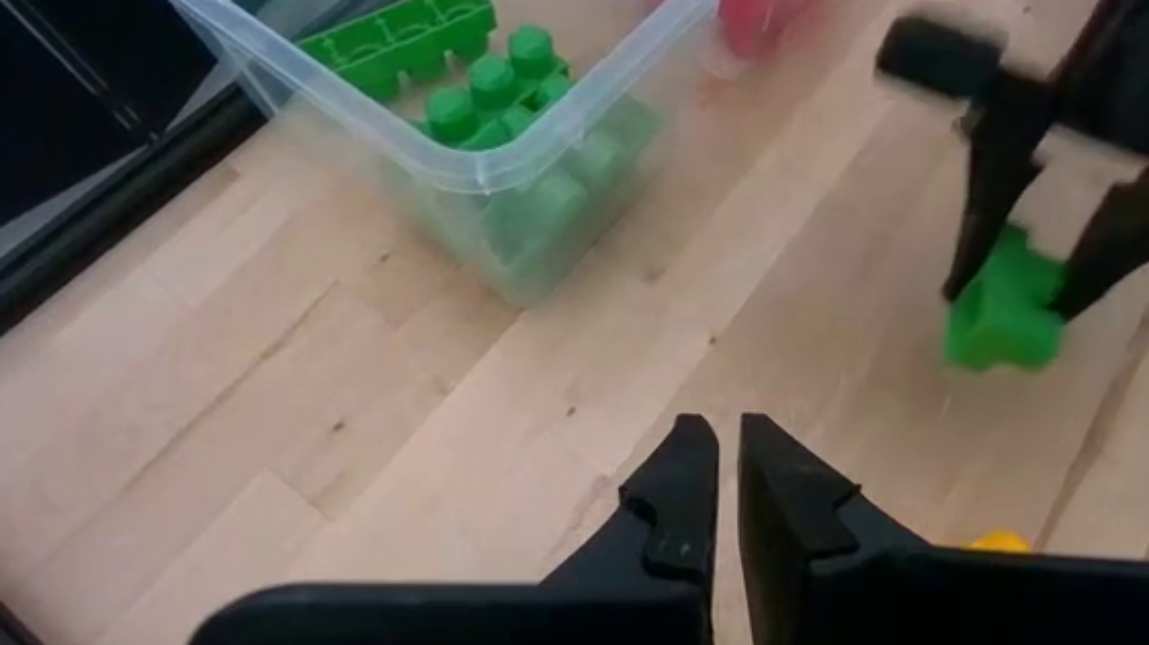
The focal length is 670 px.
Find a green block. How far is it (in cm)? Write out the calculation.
Pixel: (1004, 326)
Endpoints: (1004, 230), (1004, 363)
Span in pixels = 363 − 230 = 133 px
True span ≈ 5.7 cm
Depth = focal length × true span / span in pixels = 670 × 5.7 / 133 = 28.7 cm
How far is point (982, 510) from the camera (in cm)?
32.9
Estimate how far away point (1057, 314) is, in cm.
27.3
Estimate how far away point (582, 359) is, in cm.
35.2
